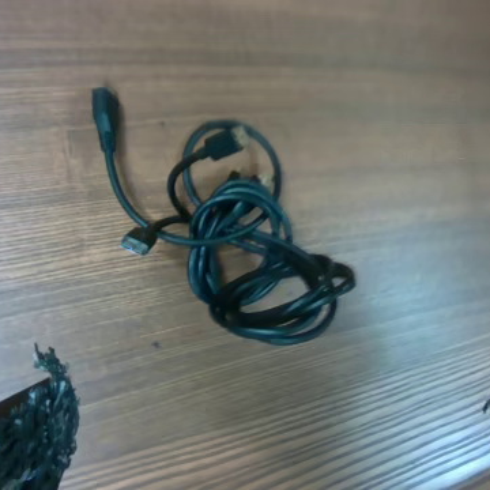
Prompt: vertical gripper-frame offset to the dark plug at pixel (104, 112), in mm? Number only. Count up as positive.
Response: 22

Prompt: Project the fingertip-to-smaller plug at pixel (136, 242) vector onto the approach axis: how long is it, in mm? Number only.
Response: 206

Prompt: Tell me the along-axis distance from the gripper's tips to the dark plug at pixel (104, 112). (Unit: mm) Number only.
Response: 240

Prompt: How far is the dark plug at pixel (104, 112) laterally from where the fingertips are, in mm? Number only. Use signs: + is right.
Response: -130

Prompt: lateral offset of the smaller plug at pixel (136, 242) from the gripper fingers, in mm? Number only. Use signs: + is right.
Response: -109

